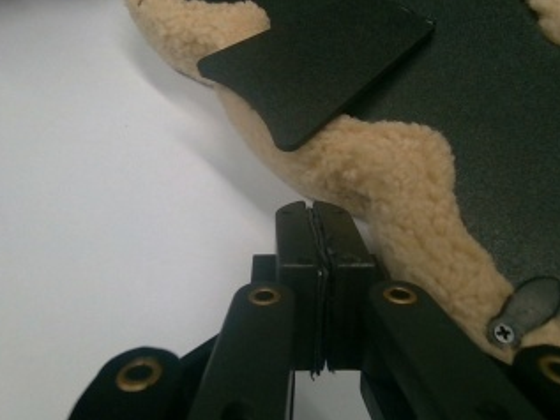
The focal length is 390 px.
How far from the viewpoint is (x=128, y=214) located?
14.0 centimetres

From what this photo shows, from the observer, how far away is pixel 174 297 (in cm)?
12.4

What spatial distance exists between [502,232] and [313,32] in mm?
100

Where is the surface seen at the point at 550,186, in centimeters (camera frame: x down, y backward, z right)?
(-0.7, -10.5, 7.4)

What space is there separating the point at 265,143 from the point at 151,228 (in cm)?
5.2

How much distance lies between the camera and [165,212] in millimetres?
138

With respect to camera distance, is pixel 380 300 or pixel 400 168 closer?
pixel 380 300

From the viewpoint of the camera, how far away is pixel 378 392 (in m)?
0.067

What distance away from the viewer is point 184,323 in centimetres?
11.9

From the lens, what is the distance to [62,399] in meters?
0.114

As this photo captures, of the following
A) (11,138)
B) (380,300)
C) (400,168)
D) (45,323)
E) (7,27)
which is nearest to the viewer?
(380,300)

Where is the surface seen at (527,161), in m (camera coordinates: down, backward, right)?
(-0.014, -0.112, 0.072)

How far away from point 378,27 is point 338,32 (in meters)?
0.017

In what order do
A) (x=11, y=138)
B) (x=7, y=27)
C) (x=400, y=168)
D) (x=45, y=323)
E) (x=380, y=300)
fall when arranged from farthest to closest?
(x=7, y=27)
(x=11, y=138)
(x=45, y=323)
(x=400, y=168)
(x=380, y=300)

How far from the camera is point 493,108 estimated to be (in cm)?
12.7

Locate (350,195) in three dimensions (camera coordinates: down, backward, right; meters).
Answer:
(-0.004, -0.109, 0.020)

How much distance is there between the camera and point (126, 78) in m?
0.174

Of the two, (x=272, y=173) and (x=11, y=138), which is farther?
(x=11, y=138)

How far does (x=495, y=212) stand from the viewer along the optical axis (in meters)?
0.100

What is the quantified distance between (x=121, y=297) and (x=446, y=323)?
0.103 meters

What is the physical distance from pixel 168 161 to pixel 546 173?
0.125 m

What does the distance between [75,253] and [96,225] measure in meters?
0.012

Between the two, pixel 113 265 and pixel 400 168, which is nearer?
pixel 400 168
